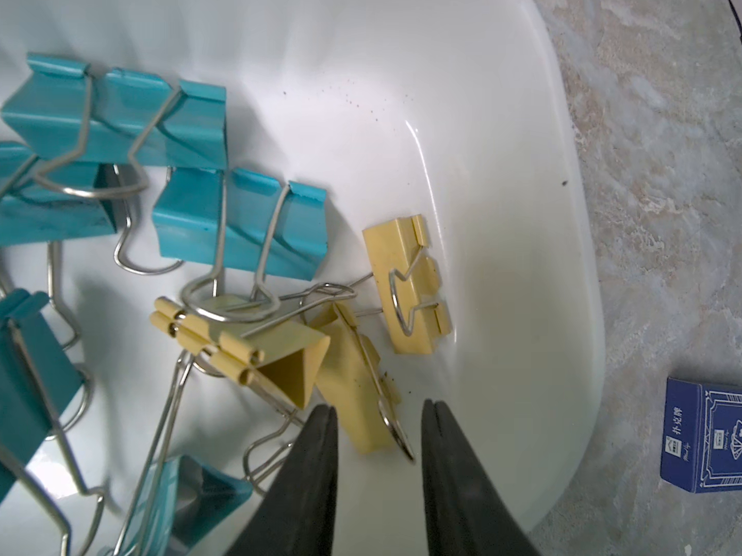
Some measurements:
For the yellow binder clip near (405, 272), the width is 2.6 cm.
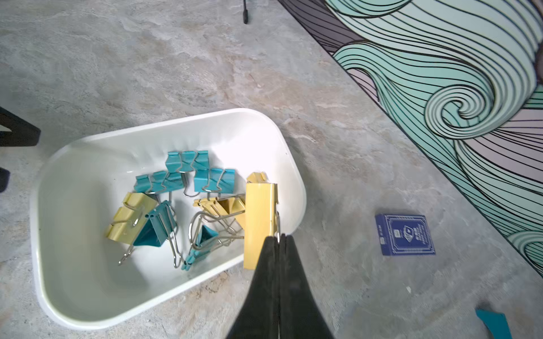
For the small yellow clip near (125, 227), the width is 3.2 cm.
